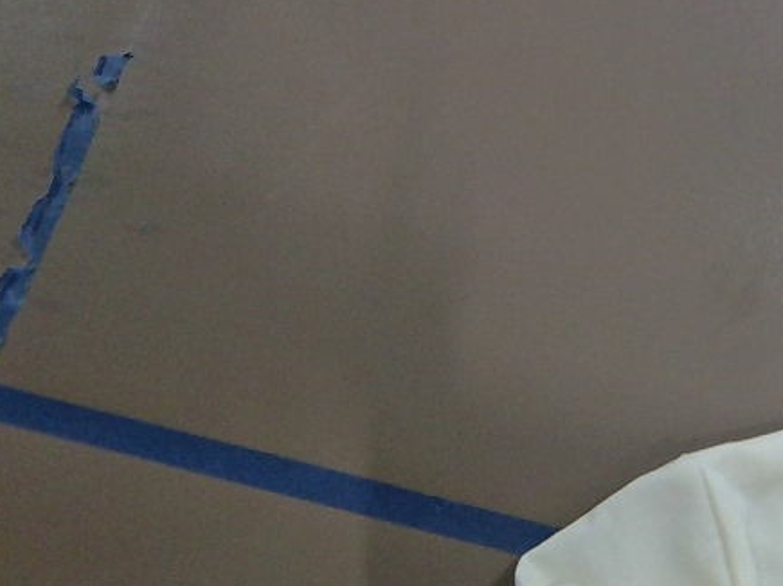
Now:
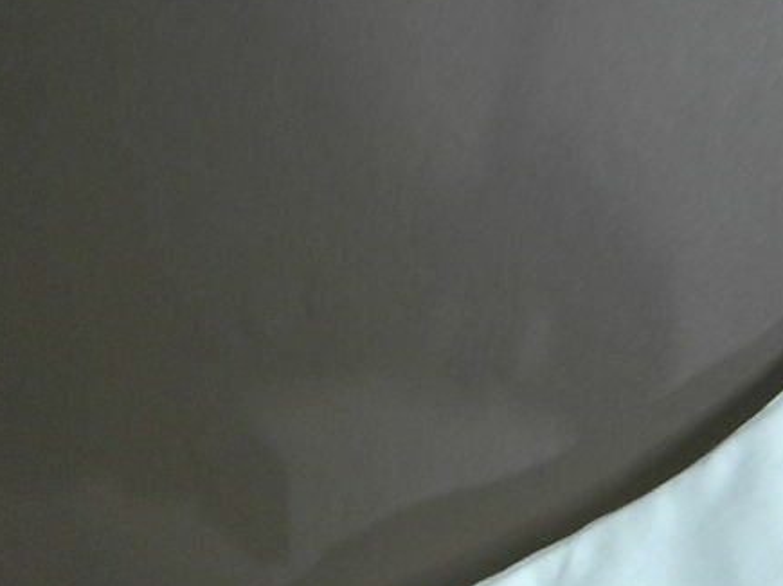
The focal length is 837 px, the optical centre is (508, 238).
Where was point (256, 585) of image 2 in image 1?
out of view
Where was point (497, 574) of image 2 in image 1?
out of view
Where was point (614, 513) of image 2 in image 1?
out of view
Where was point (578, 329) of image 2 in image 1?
out of view
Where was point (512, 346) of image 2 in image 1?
out of view
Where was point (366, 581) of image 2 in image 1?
out of view
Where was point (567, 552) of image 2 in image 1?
out of view
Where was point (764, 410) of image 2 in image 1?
out of view
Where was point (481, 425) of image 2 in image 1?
out of view
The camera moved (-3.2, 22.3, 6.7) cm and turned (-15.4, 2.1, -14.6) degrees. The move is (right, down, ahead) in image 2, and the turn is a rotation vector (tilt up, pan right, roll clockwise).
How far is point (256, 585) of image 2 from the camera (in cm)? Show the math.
Same point in image 1: out of view, so can't triangulate
Estimated depth ≈ 18.2 cm
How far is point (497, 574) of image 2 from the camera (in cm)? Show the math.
Same point in image 1: out of view, so can't triangulate
Estimated depth ≈ 18.9 cm
